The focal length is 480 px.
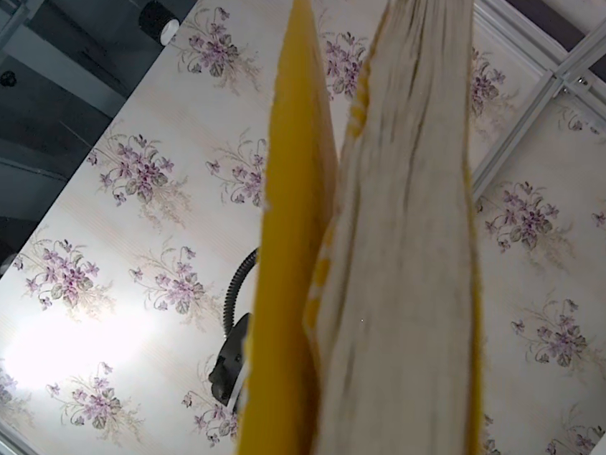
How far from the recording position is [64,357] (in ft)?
2.803

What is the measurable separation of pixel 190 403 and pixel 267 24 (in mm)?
623

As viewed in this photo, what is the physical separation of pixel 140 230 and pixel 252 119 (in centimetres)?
26.2

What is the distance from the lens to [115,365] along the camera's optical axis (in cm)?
84.7

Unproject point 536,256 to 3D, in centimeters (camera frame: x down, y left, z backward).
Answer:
(4.9, -40.3, -79.6)

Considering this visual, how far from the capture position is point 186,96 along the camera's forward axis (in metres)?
0.867

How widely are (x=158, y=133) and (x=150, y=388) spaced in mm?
412

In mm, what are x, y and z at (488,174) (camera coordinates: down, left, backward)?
(-78, -309, -783)

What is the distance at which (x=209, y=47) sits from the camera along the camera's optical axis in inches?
34.21

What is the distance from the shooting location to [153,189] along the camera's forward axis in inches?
33.97

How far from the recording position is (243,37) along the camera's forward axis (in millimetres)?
865

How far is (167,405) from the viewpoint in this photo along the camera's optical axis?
83.5cm

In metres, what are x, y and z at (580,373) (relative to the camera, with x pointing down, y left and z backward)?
(0.236, -0.478, -0.772)

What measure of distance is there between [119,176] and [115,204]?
4.5cm

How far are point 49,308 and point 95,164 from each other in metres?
0.245

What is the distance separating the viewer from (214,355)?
32.94 inches

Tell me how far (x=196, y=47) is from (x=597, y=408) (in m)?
0.898

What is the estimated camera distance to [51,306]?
0.862 metres
